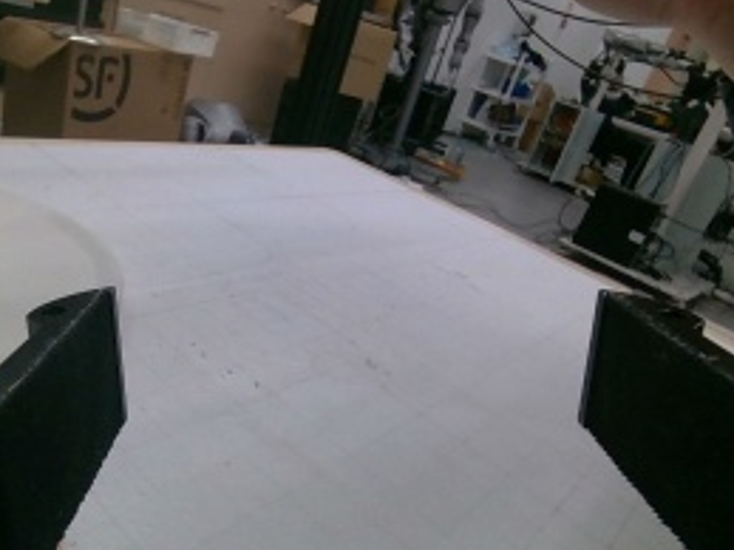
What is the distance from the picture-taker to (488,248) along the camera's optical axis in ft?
2.00

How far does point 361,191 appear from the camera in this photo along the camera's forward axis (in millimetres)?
648

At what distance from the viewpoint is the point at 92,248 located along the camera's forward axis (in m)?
0.32

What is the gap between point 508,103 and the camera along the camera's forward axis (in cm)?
463.2

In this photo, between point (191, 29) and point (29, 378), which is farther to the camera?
point (191, 29)

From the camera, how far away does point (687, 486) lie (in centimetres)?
8.6

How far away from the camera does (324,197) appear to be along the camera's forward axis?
58.5 cm

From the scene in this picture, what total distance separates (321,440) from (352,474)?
0.070 ft

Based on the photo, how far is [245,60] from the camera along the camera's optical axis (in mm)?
3189

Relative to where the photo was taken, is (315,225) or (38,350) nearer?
(38,350)

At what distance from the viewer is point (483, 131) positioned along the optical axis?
4.74 metres

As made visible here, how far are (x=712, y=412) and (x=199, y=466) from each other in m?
0.18

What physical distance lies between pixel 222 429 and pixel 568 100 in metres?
4.59

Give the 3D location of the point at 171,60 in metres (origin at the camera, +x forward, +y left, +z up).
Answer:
(1.914, 0.623, 0.680)

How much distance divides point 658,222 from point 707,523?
10.793ft

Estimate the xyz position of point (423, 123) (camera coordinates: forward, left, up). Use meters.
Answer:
(3.838, -0.330, 0.920)

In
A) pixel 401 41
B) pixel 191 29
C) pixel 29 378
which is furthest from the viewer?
pixel 401 41

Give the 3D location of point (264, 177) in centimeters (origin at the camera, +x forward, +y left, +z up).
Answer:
(58.6, 9.9, 9.4)

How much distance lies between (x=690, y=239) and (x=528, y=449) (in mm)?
3325

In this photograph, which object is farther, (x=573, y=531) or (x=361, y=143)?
(x=361, y=143)

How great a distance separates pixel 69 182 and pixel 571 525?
376 mm

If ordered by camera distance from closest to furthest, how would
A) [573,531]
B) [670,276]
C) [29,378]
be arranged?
[29,378]
[573,531]
[670,276]

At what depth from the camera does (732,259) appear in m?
3.52
